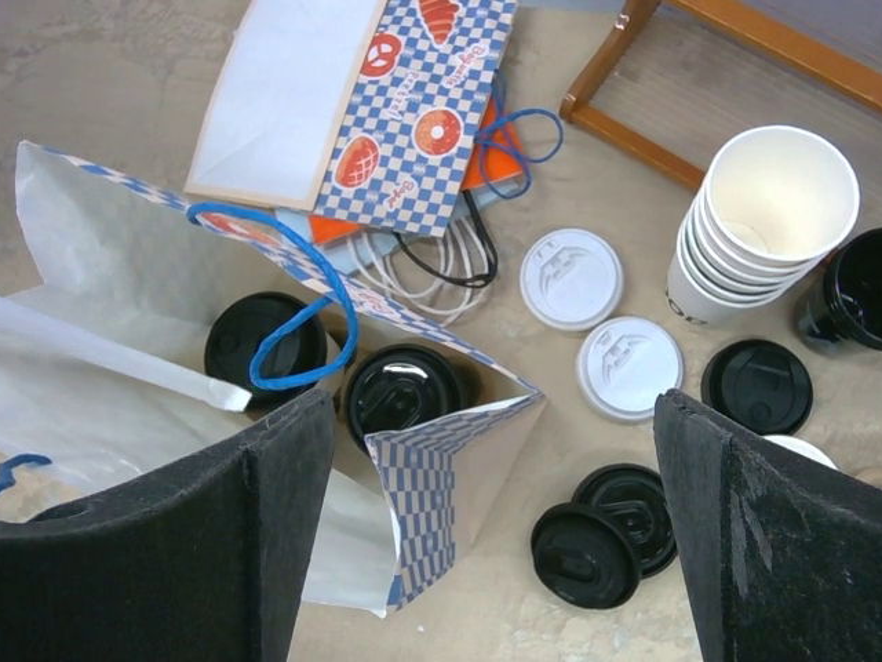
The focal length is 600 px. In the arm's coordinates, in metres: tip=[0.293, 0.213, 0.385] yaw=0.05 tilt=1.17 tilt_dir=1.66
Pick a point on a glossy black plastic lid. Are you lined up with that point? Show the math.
Glossy black plastic lid: at (620, 490)
Where the gripper would land if lowered straight down: (531, 476)
Offset right in the image ~ 0.070 m
Offset up in the image ~ -0.013 m
Image right, in the arm's axes = (cos(yaw), sin(yaw)) = (cos(0.05), sin(0.05)) = (0.999, 0.050)
Image up, in the arm's axes = (-sin(yaw), cos(yaw)) = (-0.050, 0.999)
Move = offset right * image right + offset up * image up = 0.070 * (0.999, 0.050) + (-0.013) * (-0.050, 0.999) = (0.071, -0.009) m
New position = tip + move = (0.293, 0.213) + (0.071, -0.009) = (0.364, 0.204) m
Length of the move = sqrt(0.071**2 + (-0.009)**2) = 0.072 m
Lined up (within 0.02 m)? 0.072 >= 0.02, so no
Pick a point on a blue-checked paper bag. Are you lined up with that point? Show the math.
Blue-checked paper bag: at (146, 275)
Where the gripper would land if lowered straight down: (531, 476)
Offset right in the image ~ -0.226 m
Offset up in the image ~ 0.107 m
Image right, in the arm's axes = (cos(yaw), sin(yaw)) = (cos(0.05), sin(0.05)) = (0.999, 0.050)
Image up, in the arm's axes = (-sin(yaw), cos(yaw)) = (-0.050, 0.999)
Move = offset right * image right + offset up * image up = -0.226 * (0.999, 0.050) + 0.107 * (-0.050, 0.999) = (-0.231, 0.096) m
New position = tip + move = (0.293, 0.213) + (-0.231, 0.096) = (0.062, 0.309) m
Length of the move = sqrt((-0.231)**2 + 0.096**2) = 0.250 m
Lined up (within 0.02 m)? 0.250 >= 0.02, so no
